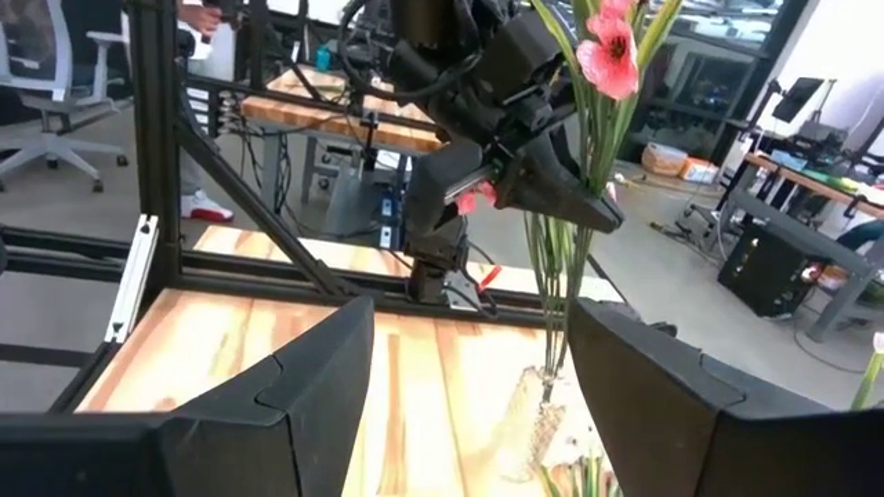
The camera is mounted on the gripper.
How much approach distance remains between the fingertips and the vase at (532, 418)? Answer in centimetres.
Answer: Approx. 24.0 cm.
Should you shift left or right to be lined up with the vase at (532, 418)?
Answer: Looks like right.
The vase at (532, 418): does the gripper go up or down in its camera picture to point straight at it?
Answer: Down, toward the vase at (532, 418).
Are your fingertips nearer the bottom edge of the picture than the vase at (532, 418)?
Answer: No.
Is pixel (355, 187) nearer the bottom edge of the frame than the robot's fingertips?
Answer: No.
